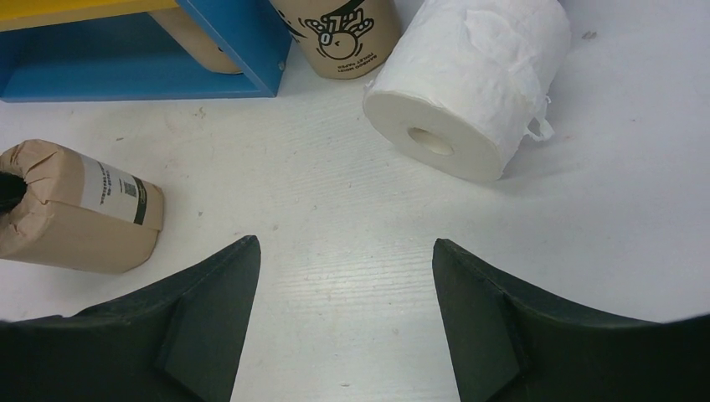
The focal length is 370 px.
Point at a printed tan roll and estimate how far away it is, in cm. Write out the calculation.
Pixel: (82, 225)
Edge pixels: (70, 267), (86, 157)
Apparent size = sqrt((86 - 70)^2 + (267 - 157)^2) = 111 px
Physical size ≈ 10.3 cm
Distance = focal length * physical size / apparent size = 370 * 10.3 / 111 = 34.3 cm
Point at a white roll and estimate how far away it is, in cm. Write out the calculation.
Pixel: (457, 94)
Edge pixels: (385, 66), (546, 96)
Apparent size = sqrt((546 - 385)^2 + (96 - 66)^2) = 164 px
Physical size ≈ 10.1 cm
Distance = focal length * physical size / apparent size = 370 * 10.1 / 164 = 22.8 cm
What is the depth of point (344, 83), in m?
0.37
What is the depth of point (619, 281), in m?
0.24
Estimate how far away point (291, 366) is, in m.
0.30
